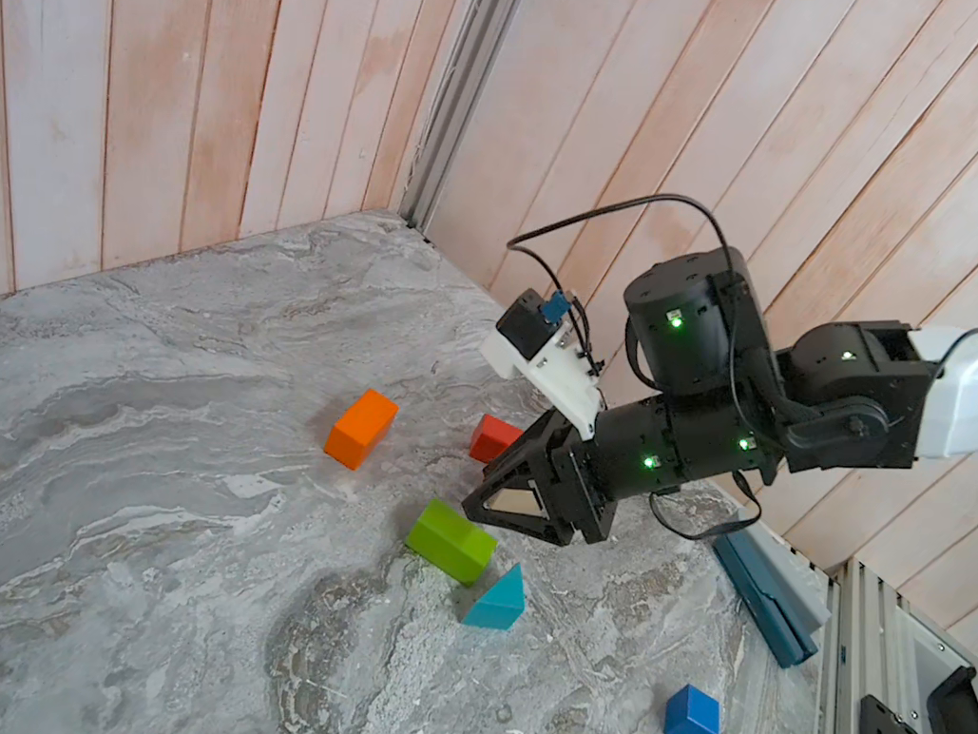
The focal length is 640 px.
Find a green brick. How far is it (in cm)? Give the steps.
Pixel: (445, 536)
Edges: (418, 519), (487, 566)
Size in the image = √((487 - 418)² + (566 - 519)²) = 83 px
Physical size ≈ 6.0 cm
Distance from the camera = focal length · physical size / size in the image = 640 · 6.0 / 83 = 46.3 cm
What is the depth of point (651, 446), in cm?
39.1
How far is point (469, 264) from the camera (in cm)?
85.7
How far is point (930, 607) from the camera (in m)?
0.804
